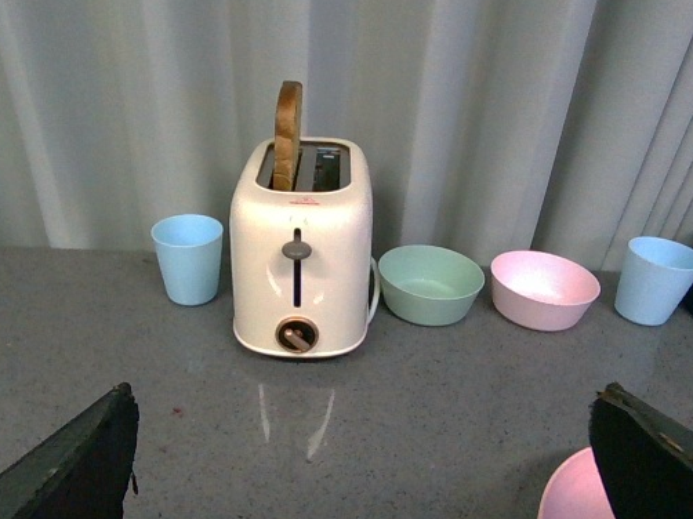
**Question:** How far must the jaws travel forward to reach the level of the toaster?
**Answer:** 33.8 centimetres along the approach axis.

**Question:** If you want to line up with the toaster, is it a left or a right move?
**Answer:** Hmm, left.

